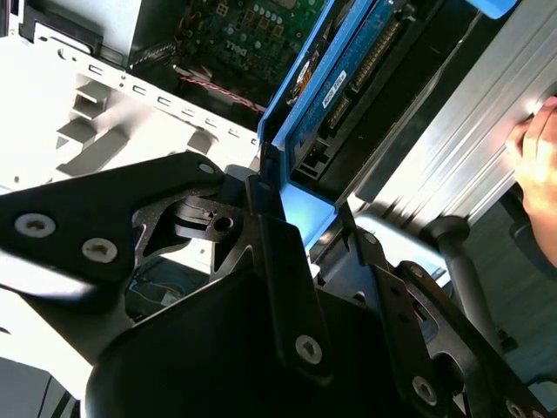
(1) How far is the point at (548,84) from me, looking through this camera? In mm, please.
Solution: Around 441 millimeters
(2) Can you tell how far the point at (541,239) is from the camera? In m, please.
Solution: Around 0.599 meters
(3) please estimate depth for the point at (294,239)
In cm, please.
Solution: Around 9.4 centimeters
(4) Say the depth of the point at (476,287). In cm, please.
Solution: Around 50.0 centimeters
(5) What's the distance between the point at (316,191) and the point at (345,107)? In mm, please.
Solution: Around 35 millimeters
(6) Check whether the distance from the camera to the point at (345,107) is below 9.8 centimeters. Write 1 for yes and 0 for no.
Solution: 0
